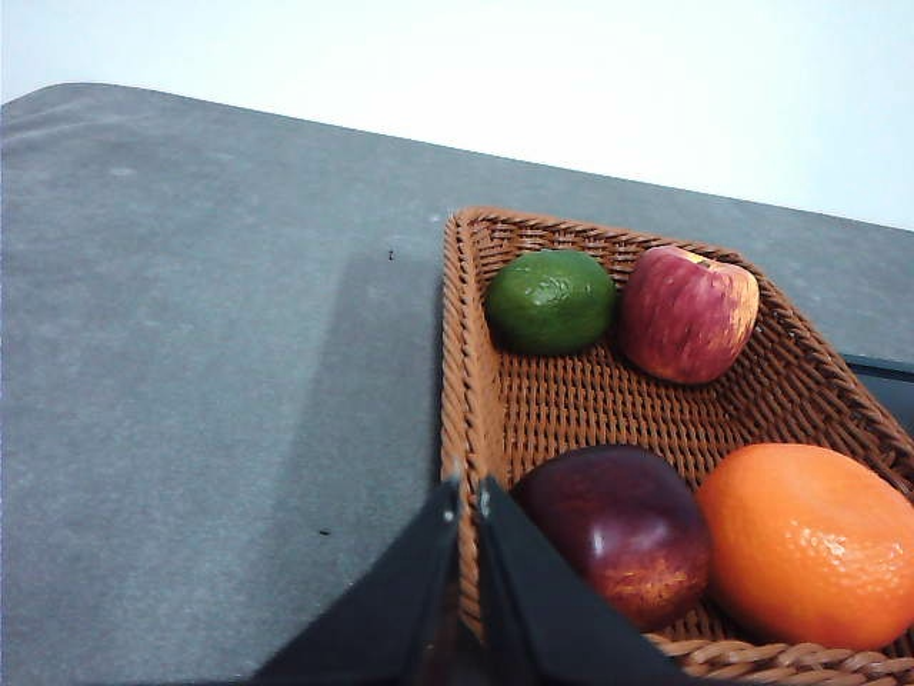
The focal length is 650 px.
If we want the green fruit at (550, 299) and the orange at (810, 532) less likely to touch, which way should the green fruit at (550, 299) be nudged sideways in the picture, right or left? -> left
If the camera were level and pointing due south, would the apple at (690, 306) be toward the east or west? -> west
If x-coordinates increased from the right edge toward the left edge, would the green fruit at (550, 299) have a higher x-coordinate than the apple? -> yes
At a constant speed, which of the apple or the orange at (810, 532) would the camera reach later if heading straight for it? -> the apple
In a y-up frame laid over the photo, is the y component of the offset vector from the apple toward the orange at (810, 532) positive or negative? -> negative
